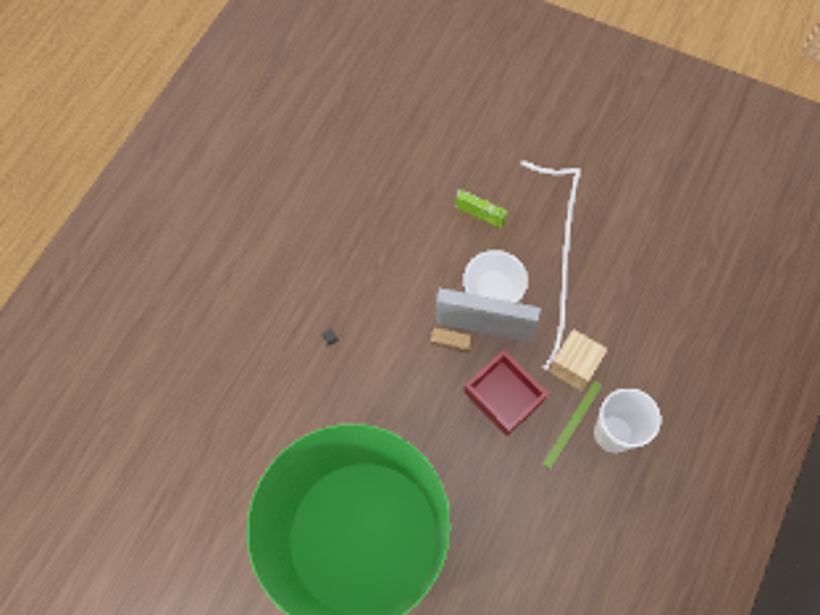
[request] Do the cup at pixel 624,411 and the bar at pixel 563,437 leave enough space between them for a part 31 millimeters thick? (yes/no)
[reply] no
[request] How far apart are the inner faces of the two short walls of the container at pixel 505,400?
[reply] 74 millimeters
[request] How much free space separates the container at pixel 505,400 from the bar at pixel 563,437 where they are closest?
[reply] 42 millimeters
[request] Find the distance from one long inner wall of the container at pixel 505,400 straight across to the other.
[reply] 63 millimeters
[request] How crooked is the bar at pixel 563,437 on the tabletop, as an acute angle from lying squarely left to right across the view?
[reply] 55°
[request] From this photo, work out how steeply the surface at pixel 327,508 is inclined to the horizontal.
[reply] 0°
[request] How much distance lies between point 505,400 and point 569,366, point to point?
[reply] 100 millimeters
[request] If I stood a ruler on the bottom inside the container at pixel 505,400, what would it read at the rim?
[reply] 34 millimeters
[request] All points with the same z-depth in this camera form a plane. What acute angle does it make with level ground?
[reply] 22°
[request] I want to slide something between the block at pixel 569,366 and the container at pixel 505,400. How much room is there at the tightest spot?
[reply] 34 millimeters
